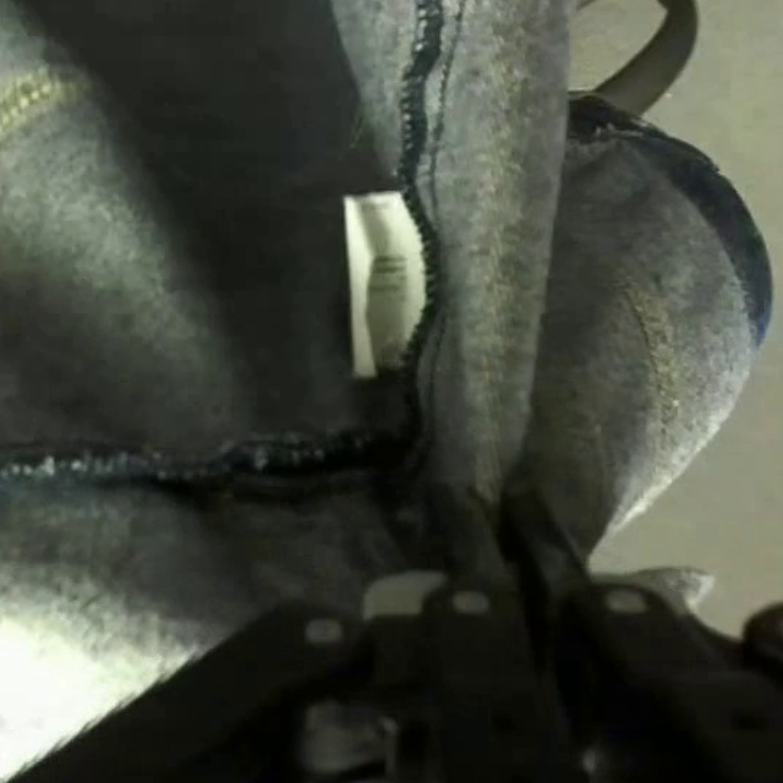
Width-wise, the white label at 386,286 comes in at 1.3 cm.
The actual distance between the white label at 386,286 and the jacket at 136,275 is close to 4.3 cm.
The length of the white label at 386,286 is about 2.9 cm.
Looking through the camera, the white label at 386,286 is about 17.3 cm away.
